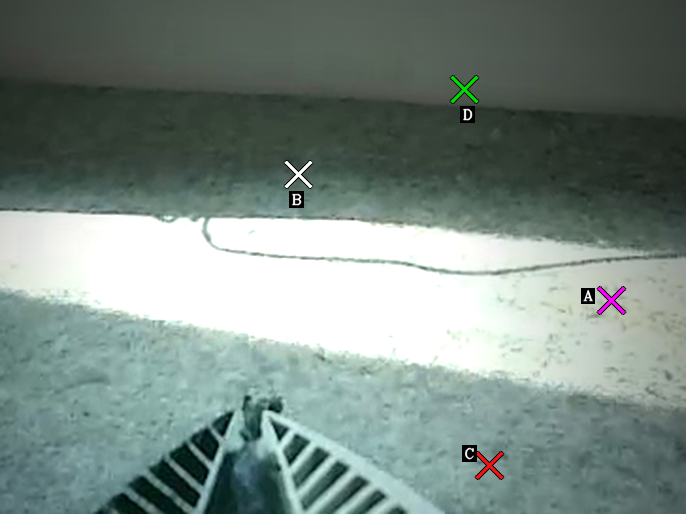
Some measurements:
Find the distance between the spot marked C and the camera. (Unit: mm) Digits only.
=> 266
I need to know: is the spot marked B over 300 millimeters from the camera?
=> Yes
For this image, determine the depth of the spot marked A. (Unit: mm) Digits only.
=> 329
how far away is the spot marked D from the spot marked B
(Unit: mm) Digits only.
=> 113
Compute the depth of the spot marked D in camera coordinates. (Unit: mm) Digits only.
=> 465
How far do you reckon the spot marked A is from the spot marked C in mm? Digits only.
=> 97
